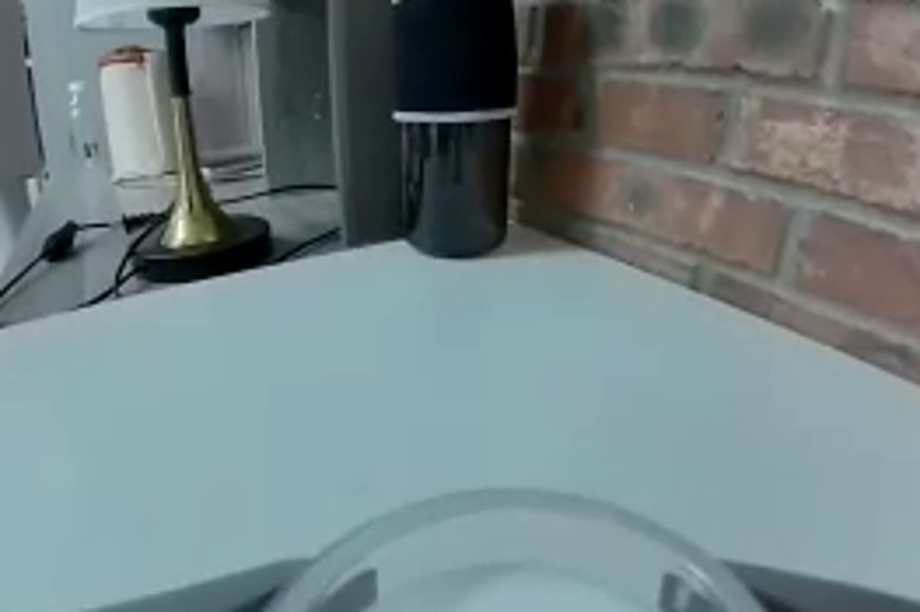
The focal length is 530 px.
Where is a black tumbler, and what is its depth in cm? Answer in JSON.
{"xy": [456, 19], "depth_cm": 32.3}
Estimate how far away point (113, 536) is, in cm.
14.9
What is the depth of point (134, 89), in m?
0.76
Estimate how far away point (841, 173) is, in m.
0.26
